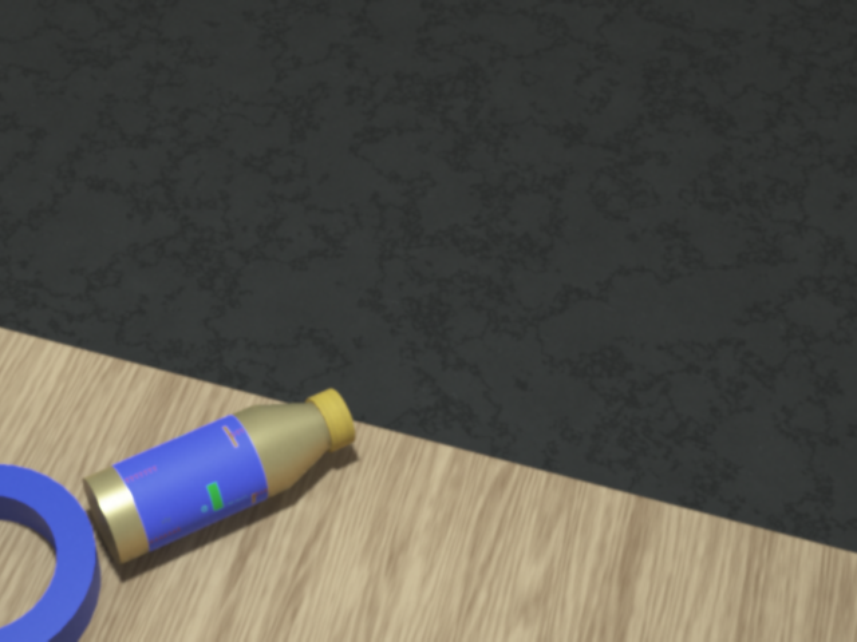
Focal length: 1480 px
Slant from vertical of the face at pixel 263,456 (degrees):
51
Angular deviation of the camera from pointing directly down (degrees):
39
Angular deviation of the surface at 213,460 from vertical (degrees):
71
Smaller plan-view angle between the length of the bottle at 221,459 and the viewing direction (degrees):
55
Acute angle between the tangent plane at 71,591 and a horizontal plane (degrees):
0
